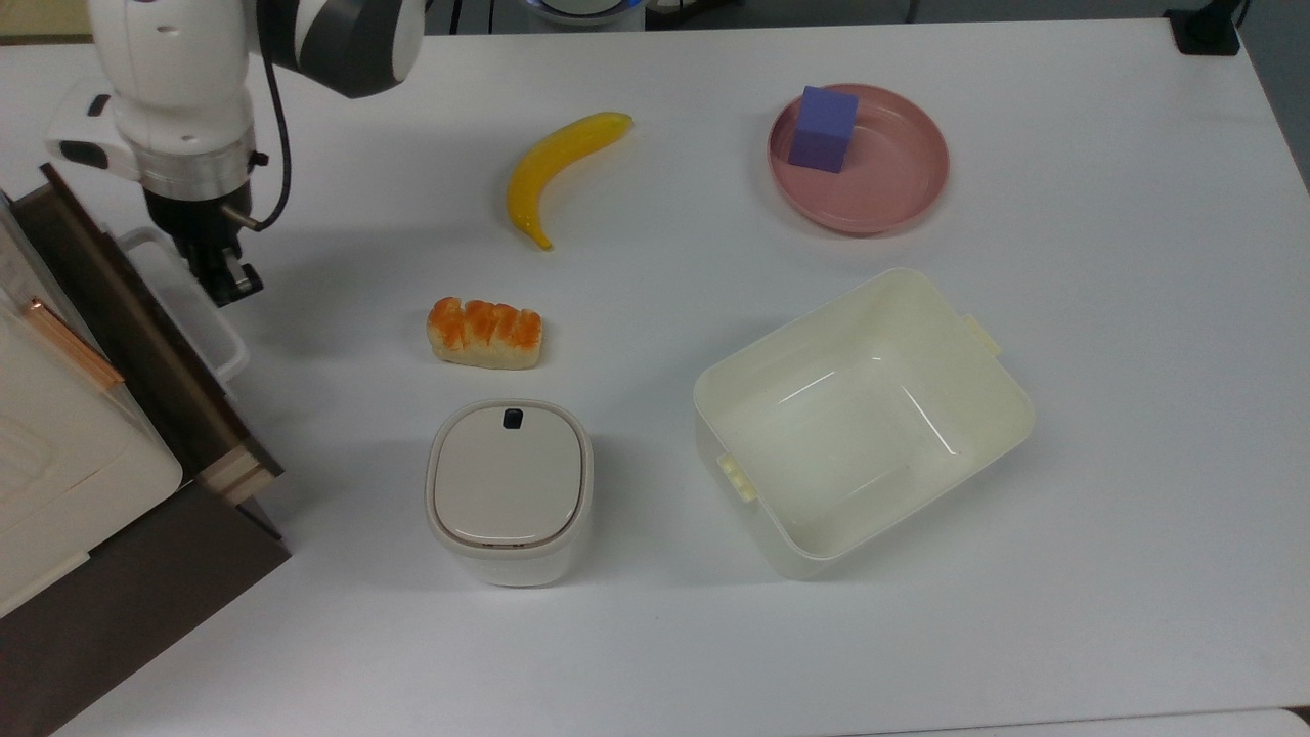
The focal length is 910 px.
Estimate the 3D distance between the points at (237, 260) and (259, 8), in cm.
20.7
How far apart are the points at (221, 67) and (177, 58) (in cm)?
2.8
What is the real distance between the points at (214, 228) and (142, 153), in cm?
8.8
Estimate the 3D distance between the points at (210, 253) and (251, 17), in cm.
19.9
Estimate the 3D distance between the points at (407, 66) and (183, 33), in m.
0.15
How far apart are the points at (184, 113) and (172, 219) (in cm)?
11.9
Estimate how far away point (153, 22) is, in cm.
52.2
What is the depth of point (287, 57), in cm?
62.6
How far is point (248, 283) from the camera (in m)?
0.73
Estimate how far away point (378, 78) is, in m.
0.63
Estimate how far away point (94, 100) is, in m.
0.63
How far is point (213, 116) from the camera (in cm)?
59.4
